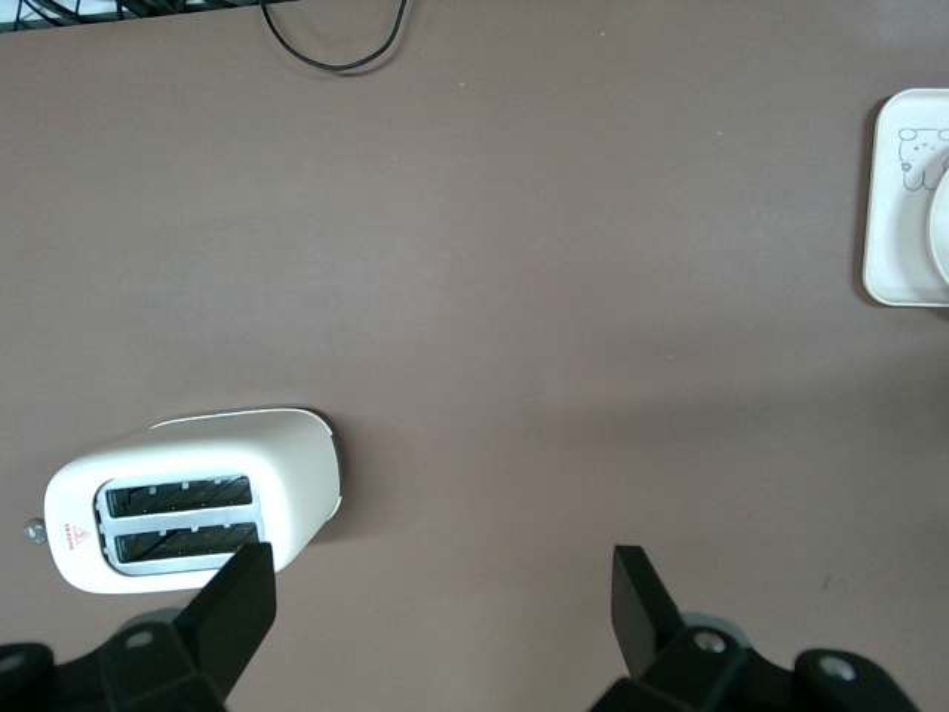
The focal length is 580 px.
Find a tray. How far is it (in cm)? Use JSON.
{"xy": [893, 245], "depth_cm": 60.1}
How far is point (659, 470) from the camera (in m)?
0.630
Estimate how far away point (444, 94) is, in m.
0.606
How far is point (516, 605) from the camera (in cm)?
64.4
